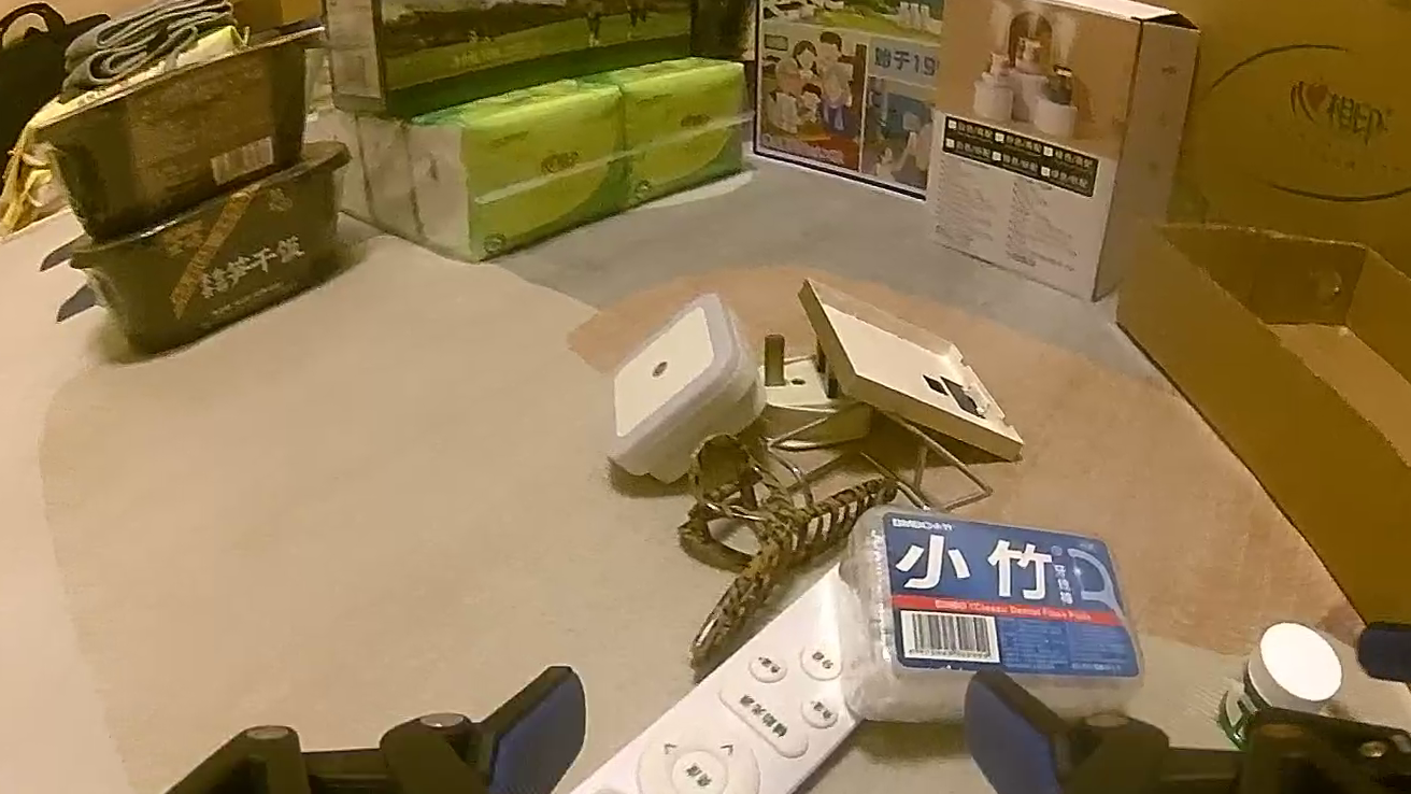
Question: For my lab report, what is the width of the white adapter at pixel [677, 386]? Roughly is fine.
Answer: About 7 cm.

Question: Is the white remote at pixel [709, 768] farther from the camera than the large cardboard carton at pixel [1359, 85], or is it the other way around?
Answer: The large cardboard carton, I'd say.

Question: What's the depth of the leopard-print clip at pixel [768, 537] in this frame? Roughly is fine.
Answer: 26 cm from the camera.

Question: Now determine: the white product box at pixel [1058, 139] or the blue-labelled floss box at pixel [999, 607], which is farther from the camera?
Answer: The white product box lies farther out.

